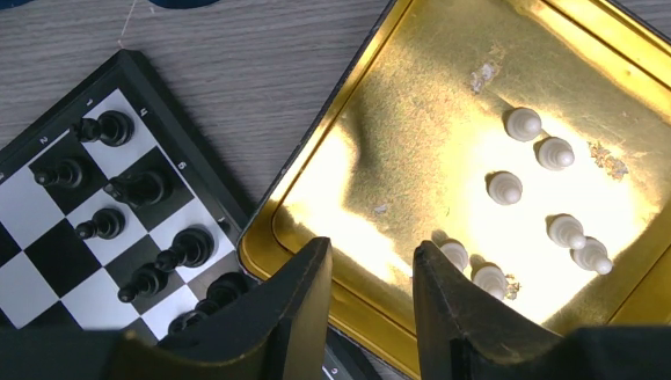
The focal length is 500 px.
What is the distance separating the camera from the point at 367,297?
259 mm

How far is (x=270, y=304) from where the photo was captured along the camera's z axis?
0.09m

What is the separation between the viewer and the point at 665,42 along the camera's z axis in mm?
171

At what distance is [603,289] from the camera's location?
0.24 meters

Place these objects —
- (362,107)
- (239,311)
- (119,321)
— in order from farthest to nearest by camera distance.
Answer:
(119,321), (362,107), (239,311)

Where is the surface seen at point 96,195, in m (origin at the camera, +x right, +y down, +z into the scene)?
(-0.118, 0.003, 0.261)

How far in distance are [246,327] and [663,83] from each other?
0.23 metres

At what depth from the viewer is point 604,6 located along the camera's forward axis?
7.05 inches

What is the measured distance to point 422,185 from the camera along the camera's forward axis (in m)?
0.24

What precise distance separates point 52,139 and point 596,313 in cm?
28.4

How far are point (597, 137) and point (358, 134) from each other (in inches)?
4.48

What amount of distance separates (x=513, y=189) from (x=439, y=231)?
0.04 m

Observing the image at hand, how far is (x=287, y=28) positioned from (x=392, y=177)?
0.09m

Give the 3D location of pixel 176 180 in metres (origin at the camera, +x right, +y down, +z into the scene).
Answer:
(-0.077, -0.005, 0.252)

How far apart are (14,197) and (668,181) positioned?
324 mm

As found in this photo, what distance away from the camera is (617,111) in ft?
0.73

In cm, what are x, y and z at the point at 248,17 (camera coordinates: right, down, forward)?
(-4.2, -8.5, 25.1)

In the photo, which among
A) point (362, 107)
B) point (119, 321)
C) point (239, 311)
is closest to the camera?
point (239, 311)

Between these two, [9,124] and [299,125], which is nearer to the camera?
[299,125]

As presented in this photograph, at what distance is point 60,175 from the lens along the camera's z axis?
9.89 inches

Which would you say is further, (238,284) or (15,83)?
(15,83)

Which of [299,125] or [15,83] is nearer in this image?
[299,125]

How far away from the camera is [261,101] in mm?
256
